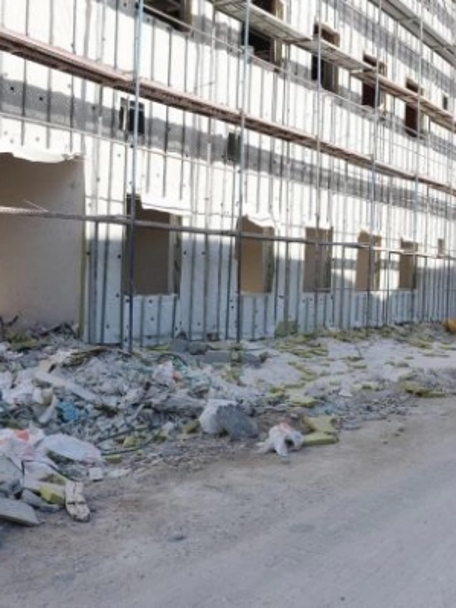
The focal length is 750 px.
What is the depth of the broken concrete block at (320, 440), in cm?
684.8
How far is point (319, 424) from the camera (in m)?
7.354
